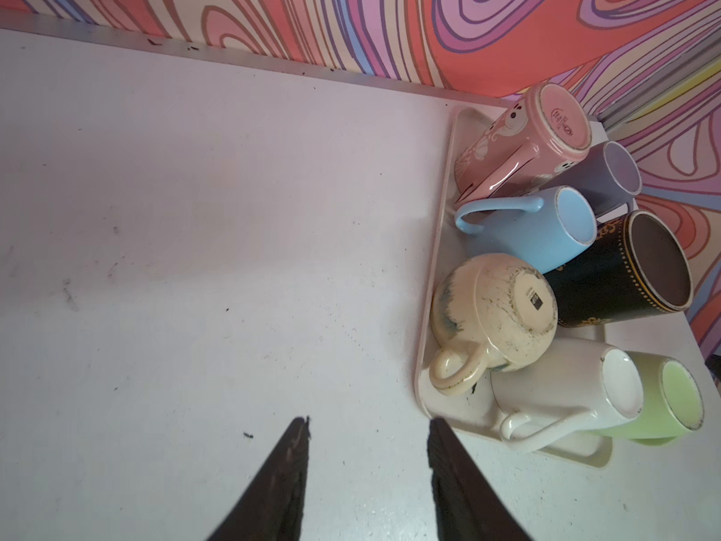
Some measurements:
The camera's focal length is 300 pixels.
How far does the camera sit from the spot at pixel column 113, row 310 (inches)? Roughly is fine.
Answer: ~9 in.
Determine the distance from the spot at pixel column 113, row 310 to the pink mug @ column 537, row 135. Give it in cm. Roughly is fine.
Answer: ~38 cm.
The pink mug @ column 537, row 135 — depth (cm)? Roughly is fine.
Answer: ~28 cm.
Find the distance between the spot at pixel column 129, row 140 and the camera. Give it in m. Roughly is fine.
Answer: ~0.25 m.
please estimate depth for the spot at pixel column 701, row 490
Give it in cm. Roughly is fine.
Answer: ~40 cm.
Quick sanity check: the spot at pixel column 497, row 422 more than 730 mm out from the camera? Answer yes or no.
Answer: No.
